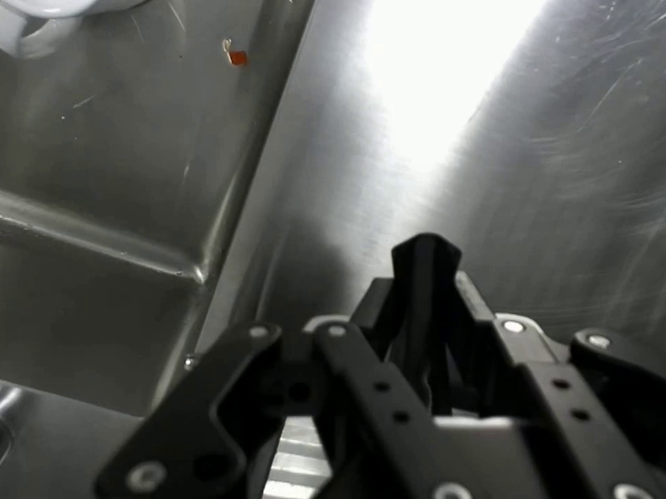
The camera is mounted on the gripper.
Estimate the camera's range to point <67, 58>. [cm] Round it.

About 38 centimeters.

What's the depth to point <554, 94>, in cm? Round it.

About 23 centimeters.

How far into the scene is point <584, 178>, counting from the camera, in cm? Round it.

About 24 centimeters.

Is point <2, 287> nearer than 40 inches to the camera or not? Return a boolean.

True

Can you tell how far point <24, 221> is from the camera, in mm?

About 418 millimeters.

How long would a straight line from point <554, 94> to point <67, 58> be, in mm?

About 341 millimeters.

